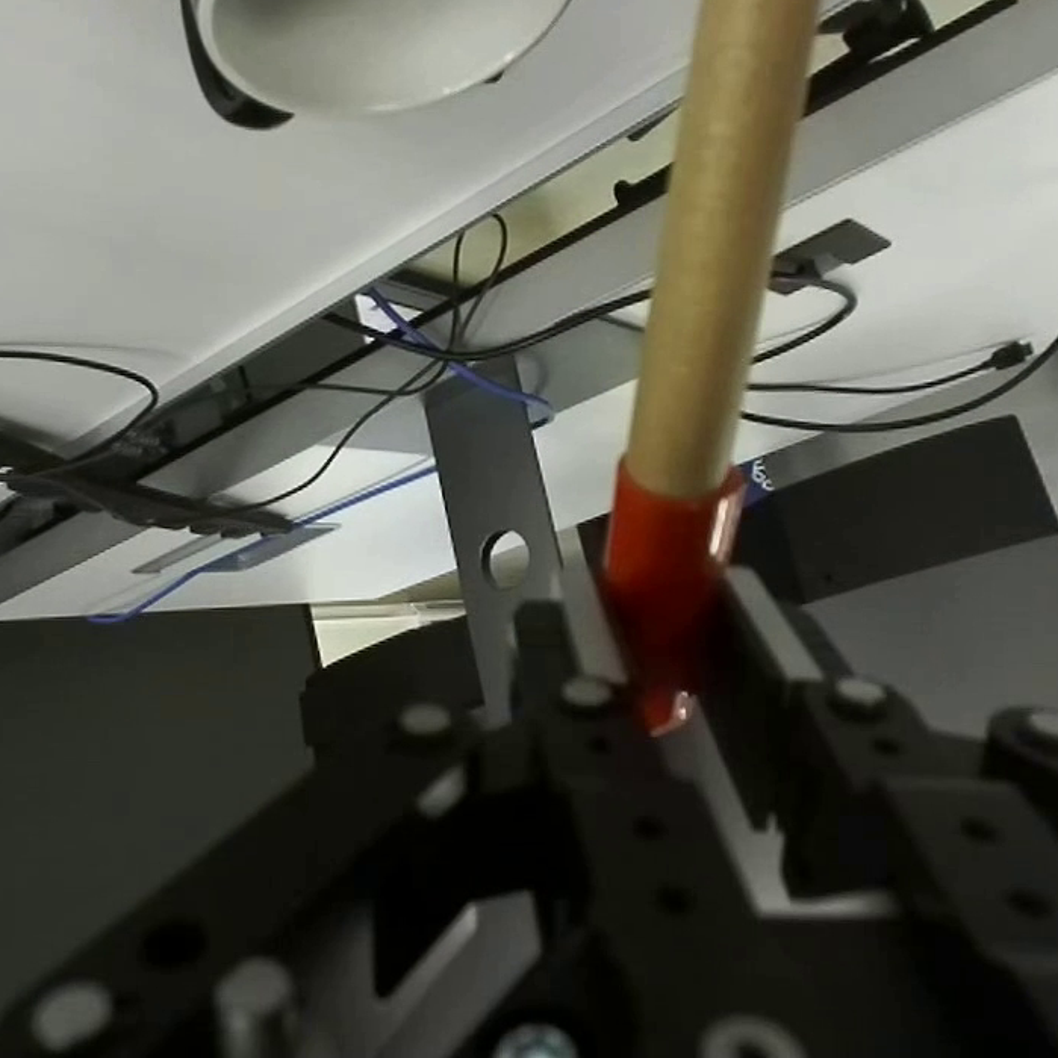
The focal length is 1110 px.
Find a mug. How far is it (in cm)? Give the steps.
Position in the image: (339, 41)
Endpoints: (200, 42), (536, 42)
Size in the image = 536 - 200 = 336 px
True size ≈ 7.4 cm
Distance from the camera = focal length × true size / size in the image = 1110 × 7.4 / 336 = 24.4 cm
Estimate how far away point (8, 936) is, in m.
1.162
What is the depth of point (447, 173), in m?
0.496
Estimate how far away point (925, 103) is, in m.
0.564
